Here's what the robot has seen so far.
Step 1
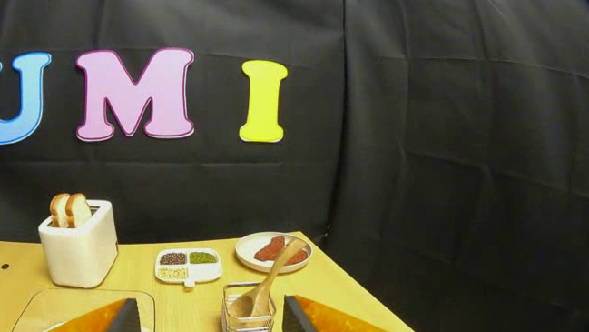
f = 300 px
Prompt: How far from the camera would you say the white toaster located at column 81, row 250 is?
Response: 426 mm

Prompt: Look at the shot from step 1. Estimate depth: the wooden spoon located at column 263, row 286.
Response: 397 mm

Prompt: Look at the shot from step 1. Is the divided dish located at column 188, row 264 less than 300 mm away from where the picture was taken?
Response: No

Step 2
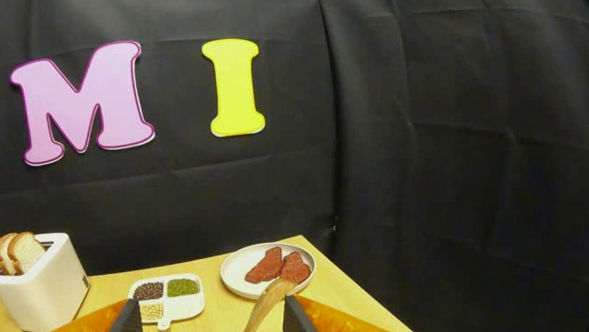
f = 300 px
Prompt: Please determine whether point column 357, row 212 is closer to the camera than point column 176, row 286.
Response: No

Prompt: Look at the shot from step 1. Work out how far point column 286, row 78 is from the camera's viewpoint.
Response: 1011 mm

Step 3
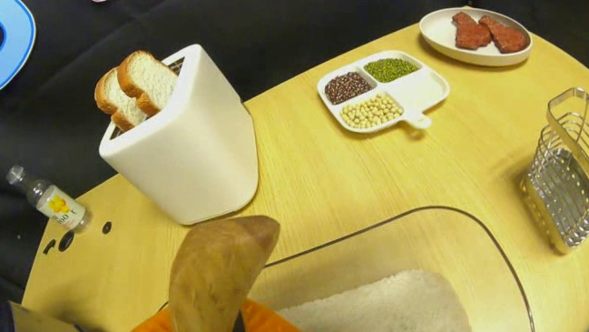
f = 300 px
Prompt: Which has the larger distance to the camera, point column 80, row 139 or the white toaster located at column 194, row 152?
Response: Point column 80, row 139

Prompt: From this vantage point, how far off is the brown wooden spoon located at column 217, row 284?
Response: 93 mm

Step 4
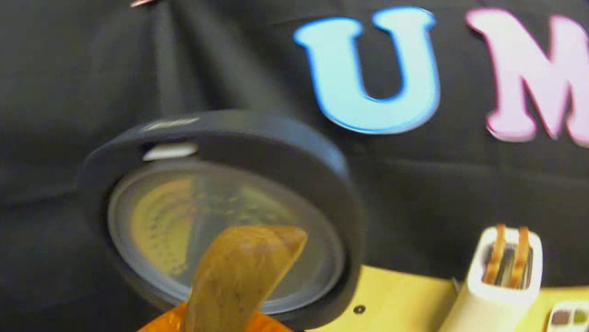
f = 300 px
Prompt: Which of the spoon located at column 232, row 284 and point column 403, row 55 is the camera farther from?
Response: Point column 403, row 55

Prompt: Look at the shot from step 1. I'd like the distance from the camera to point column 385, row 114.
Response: 1131 mm

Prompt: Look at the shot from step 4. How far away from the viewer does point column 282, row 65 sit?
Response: 725 mm

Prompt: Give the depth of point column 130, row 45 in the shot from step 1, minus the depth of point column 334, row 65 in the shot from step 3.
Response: 208 mm

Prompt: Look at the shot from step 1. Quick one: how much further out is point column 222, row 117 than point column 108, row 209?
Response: 314 mm

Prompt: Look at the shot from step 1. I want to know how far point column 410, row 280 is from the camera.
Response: 991 mm

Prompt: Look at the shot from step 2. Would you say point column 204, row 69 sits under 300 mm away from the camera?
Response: No

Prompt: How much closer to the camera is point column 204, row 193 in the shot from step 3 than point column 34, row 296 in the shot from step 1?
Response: 46 mm

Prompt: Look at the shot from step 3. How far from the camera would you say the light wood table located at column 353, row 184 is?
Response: 301 mm

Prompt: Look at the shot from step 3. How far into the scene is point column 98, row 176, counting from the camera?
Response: 557 mm

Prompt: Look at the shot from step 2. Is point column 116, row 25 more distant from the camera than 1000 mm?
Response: No

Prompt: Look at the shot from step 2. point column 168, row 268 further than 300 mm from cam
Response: Yes

